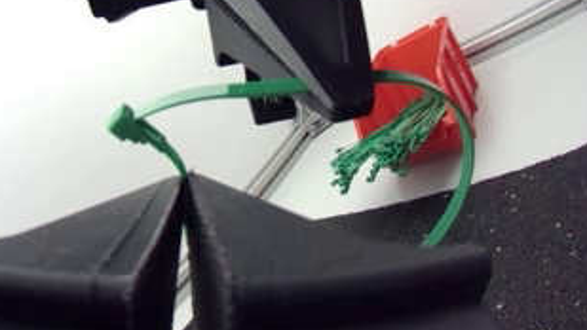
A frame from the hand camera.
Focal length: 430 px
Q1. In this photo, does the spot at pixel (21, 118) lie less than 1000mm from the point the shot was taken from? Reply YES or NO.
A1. YES

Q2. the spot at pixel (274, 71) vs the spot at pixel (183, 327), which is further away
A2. The spot at pixel (183, 327)

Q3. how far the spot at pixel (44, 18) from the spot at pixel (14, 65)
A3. About 109mm

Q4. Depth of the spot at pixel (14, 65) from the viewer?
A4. About 547mm

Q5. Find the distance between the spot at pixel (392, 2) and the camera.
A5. About 775mm

